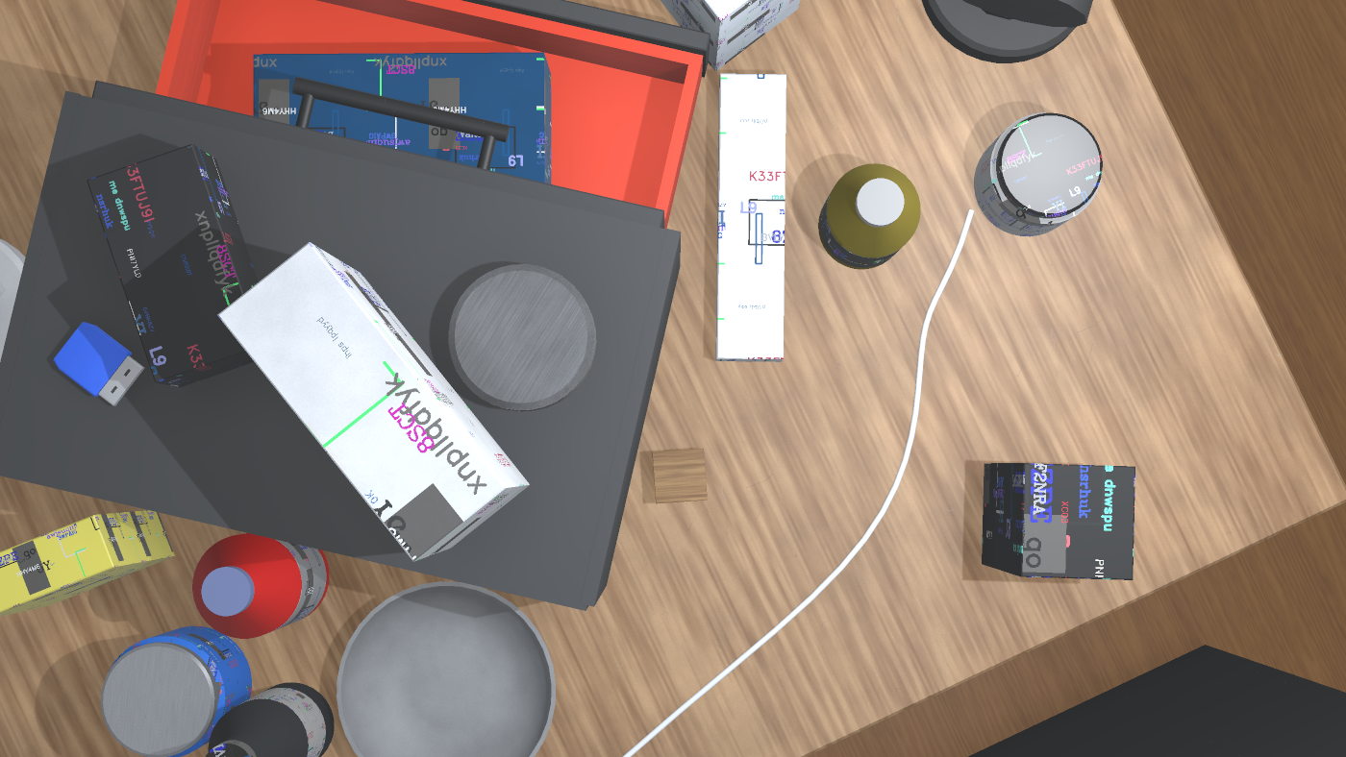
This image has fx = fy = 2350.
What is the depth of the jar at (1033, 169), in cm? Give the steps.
True size ≈ 7.2 cm
Opposite edges: (999, 135), (1077, 213)
Size in the image = √((1077 − 999)² + (213 − 135)²) = 110 px
Distance from the camera = focal length × true size ÷ size in the image = 2350 × 7.2 ÷ 110 = 153.8 cm
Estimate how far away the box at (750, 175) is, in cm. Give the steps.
True size ≈ 19.6 cm
Opposite edges: (749, 360), (752, 74)
Size in the image = √((752 − 749)² + (360 − 74)²) = 286 px
Distance from the camera = focal length × true size ÷ size in the image = 2350 × 19.6 ÷ 286 = 161.0 cm
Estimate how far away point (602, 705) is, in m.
1.631
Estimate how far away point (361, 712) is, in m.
1.611
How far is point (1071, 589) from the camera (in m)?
1.634
